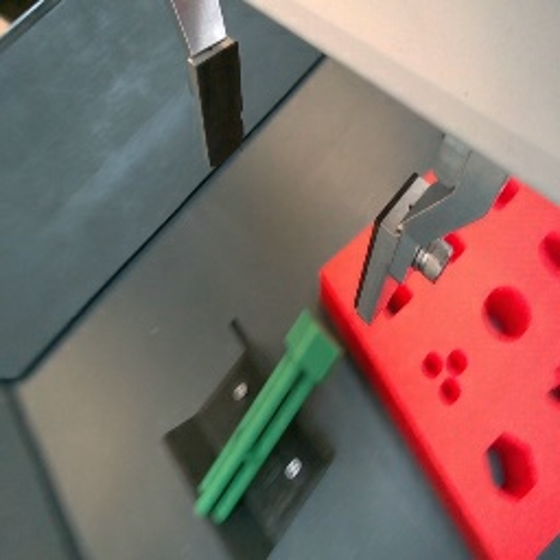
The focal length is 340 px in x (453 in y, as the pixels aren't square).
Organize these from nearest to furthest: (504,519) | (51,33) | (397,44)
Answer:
(397,44) < (504,519) < (51,33)

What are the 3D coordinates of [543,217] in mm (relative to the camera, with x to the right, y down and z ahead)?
(252, -44, 316)

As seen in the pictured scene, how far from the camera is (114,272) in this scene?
410 mm

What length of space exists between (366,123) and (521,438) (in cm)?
30.7

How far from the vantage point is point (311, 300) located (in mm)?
374

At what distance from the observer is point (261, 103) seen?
451mm

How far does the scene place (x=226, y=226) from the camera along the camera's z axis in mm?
418

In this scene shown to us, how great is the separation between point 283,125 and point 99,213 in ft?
0.796

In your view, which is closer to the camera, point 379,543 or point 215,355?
point 379,543

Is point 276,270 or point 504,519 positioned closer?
point 504,519

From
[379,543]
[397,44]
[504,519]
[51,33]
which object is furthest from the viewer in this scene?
[51,33]

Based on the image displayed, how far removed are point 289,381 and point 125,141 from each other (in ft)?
0.956

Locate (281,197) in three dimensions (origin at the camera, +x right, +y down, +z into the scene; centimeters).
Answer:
(0.9, -7.5, 41.9)

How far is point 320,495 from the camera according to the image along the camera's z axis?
12.41 inches

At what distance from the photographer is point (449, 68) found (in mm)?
67

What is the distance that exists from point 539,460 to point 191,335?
324mm

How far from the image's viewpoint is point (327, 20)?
0.079 meters

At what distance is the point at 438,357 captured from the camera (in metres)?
0.292

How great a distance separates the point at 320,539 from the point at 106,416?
239mm

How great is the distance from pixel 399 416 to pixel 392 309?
0.084 metres

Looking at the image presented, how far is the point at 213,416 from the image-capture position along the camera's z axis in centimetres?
34.3

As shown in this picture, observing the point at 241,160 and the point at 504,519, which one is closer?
the point at 504,519

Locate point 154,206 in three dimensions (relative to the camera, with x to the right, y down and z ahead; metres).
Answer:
(-0.146, -0.067, 0.417)
